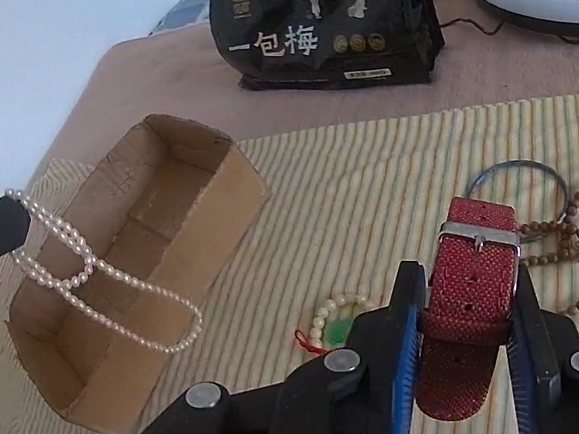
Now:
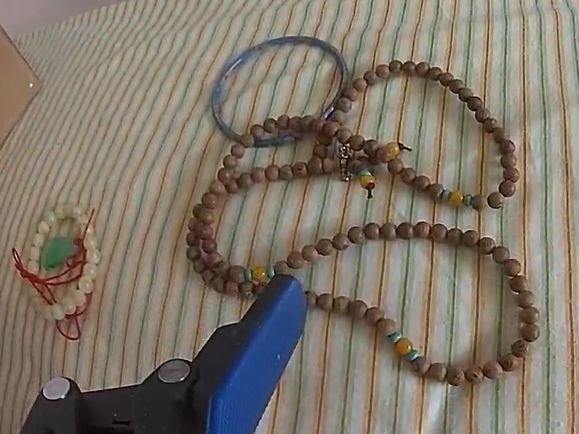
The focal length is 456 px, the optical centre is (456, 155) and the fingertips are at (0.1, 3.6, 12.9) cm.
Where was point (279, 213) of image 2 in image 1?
[542, 287]
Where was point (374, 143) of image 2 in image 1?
out of view
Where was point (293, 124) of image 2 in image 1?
[543, 227]
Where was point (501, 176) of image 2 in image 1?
out of view
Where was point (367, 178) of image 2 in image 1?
out of view
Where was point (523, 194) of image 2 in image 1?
out of view
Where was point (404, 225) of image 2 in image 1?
out of view
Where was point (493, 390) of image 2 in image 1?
out of view
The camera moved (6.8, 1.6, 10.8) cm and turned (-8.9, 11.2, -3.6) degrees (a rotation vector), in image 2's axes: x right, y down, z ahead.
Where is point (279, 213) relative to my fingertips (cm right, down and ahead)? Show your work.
Match in image 1: (542, 287)
Lens distortion: too large to triangulate
Depth by eye: about 17.7 cm
Right of the camera: about -7.3 cm
Down from the camera: about 2.4 cm
Offset = (right, down, depth) - fingertips = (-7.3, 2.4, 17.7) - (0.1, 3.6, 12.9) = (-7.4, -1.2, 4.8) cm
Would closing now pinch that exact spot? no
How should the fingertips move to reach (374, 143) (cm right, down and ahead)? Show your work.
Match in image 1: out of view, so can't triangulate
Depth by eye: about 18.4 cm
Right of the camera = (x - centre x) * depth / focal length = (374 - 456) * 18.4 / 456 = -3.3 cm
Down from the camera = (y - centre y) * depth / focal length = (143 - 155) * 18.4 / 456 = -0.5 cm
Offset = (right, down, depth) - fingertips = (-3.3, -0.5, 18.4) - (0.1, 3.6, 12.9) = (-3.4, -4.1, 5.5) cm
Would closing now pinch that exact spot? no
